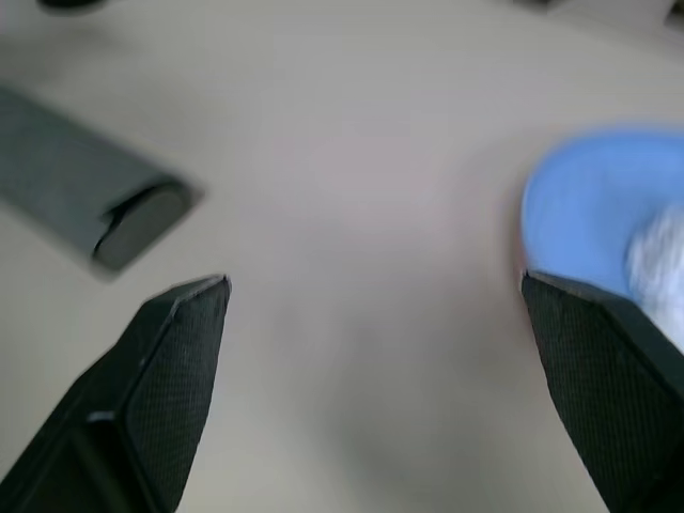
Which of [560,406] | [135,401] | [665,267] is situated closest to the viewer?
[135,401]

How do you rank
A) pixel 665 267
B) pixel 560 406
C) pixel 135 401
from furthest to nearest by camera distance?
pixel 665 267, pixel 560 406, pixel 135 401

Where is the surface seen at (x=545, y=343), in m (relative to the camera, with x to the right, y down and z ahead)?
(0.043, 0.019, 0.089)

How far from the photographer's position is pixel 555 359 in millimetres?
85

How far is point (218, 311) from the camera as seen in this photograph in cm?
9.3

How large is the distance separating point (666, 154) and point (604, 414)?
257 mm

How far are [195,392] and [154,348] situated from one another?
18 mm

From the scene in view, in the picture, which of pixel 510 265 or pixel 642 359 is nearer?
pixel 642 359

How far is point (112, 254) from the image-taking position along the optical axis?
21.4cm

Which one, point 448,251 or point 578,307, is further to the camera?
point 448,251

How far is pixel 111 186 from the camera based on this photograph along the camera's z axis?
0.214m

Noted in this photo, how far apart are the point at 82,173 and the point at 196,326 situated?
7.31 inches

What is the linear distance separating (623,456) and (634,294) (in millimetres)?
169

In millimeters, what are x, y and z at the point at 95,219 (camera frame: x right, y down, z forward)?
(-122, -17, 209)

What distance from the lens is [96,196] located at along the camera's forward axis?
0.213 m

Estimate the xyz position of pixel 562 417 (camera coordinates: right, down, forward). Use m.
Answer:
(0.043, 0.032, 0.082)

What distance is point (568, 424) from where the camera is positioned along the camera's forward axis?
3.15 inches

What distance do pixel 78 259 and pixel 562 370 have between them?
23.3 cm

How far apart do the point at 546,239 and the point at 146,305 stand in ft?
0.642

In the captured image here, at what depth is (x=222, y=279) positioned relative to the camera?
0.097 m

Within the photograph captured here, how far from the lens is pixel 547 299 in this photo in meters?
0.089

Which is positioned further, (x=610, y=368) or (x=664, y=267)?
(x=664, y=267)

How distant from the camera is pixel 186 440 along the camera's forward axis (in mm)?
73
